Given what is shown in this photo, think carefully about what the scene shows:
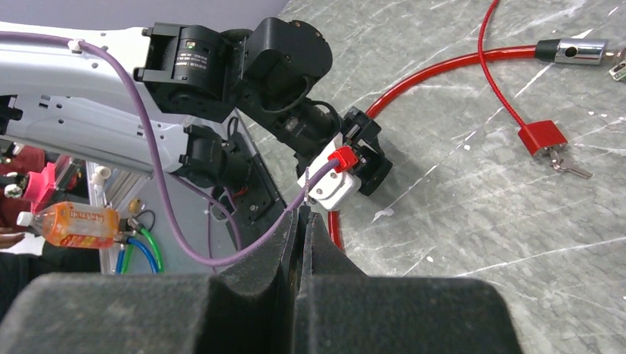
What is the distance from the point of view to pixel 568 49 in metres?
0.339

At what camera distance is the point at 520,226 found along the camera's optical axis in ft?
1.121

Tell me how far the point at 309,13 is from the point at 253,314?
27.18 inches

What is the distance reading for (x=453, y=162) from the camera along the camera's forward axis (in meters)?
0.402

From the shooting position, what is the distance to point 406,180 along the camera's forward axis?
0.433 meters

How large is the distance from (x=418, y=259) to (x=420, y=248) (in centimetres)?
1.3

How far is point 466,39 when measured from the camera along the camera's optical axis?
0.435m

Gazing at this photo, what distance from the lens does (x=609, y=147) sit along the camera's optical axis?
31.5 centimetres

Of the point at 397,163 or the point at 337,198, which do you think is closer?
the point at 337,198

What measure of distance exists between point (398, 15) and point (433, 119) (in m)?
0.198

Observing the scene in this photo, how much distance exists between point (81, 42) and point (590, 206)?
0.500 m

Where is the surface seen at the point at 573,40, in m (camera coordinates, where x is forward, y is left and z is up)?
(0.338, -0.275, 0.144)

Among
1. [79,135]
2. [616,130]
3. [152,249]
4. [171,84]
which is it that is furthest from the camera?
[152,249]

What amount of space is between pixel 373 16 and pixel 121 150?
1.446 ft

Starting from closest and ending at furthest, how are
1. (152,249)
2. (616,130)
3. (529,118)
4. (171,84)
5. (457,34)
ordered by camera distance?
(171,84) → (616,130) → (529,118) → (457,34) → (152,249)

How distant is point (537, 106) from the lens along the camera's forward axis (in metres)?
0.363

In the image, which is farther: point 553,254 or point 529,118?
point 529,118

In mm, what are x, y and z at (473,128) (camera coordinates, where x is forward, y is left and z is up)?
(398, -197, 59)

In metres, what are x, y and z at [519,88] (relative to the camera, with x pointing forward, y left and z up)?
(0.378, -0.243, 0.104)

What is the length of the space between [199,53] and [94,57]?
0.093 m

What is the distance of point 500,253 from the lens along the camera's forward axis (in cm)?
34.7

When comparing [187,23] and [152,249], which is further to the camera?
[152,249]

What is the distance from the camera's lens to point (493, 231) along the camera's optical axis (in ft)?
1.169
